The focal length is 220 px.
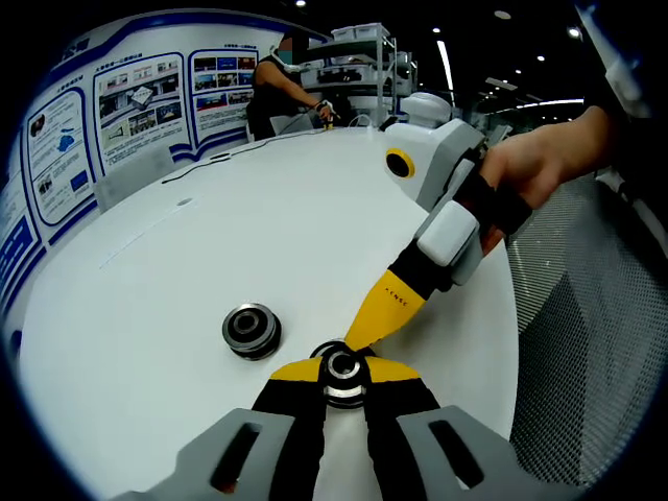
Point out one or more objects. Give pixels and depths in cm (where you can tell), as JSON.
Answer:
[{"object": "black rubber ring", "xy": [320, 349]}, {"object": "small silver metal wheel", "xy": [342, 368], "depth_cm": 11.9}]

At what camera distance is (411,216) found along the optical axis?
30.2 cm

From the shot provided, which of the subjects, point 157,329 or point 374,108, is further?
point 374,108

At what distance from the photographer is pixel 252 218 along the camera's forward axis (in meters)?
0.309

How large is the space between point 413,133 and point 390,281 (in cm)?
10.5

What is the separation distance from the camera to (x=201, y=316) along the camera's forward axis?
0.168 metres

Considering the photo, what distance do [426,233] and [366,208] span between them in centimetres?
22.8

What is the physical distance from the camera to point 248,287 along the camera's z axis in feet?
0.650

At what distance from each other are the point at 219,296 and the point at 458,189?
21.3 cm

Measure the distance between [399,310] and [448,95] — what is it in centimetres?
656.8

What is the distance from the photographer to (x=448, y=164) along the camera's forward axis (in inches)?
4.92

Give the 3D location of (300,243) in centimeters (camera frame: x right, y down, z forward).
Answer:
(-4.6, -1.5, 25.3)

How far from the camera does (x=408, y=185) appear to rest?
0.557 ft

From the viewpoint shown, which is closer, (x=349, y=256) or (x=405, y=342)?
(x=405, y=342)

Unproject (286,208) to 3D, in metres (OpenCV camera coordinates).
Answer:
(-0.083, -0.075, 0.333)

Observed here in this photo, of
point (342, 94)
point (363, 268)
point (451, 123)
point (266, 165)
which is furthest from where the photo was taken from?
point (342, 94)

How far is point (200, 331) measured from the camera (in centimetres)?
15.5

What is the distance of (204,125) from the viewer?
164.4 cm
